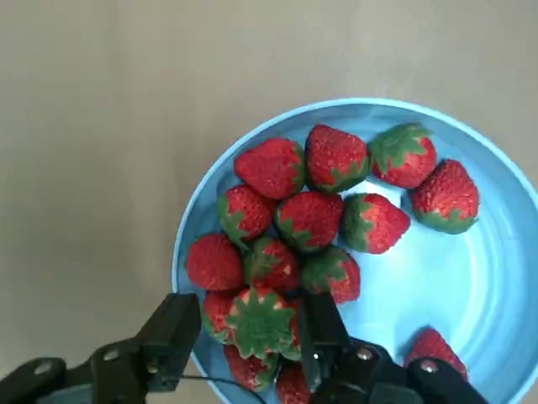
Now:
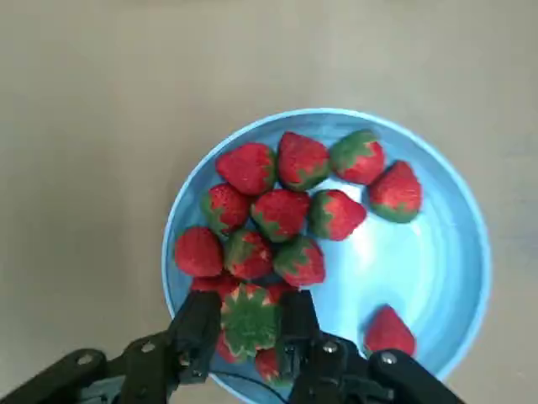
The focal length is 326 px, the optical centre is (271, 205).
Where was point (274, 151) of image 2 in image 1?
[302, 148]
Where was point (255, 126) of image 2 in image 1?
[281, 119]
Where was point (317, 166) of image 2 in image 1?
[353, 165]
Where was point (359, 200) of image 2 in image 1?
[401, 207]
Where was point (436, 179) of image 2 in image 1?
[495, 182]
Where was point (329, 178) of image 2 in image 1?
[366, 180]
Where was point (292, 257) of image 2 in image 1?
[322, 270]
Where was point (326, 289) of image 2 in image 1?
[361, 308]
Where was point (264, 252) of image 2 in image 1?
[289, 264]
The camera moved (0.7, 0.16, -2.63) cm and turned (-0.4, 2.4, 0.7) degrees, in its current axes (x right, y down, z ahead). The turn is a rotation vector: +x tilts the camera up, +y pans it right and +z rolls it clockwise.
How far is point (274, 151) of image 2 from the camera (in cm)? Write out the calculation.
In image 1: (302, 148)
Lens distortion: small
Without the rotation = (302, 148) rotated by (0.4, -2.4, -0.7) degrees = (288, 146)
Shift in x = 288 − 274 = 14 px
Pixels from centre = 288 − 271 = 17 px
Depth = (focal length × move right − pixels from centre × move ahead) / shift = (326 × 0.7 − 17 × (-2.63)) / 14 = (228.2 − (-44.71)) / 14 = 272.91 / 14 = 19.5 cm
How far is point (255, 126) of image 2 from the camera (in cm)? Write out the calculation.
In image 1: (281, 119)
Lens distortion: small
Without the rotation = (281, 119) rotated by (0.4, -2.4, -0.7) degrees = (266, 117)
Shift in x = 266 − 255 = 11 px
Pixels from centre = 266 − 271 = -5 px
Depth = (focal length × move right − pixels from centre × move ahead) / shift = (326 × 0.7 − (-5) × (-2.63)) / 11 = (228.2 − 13.15) / 11 = 215.05 / 11 = 19.6 cm
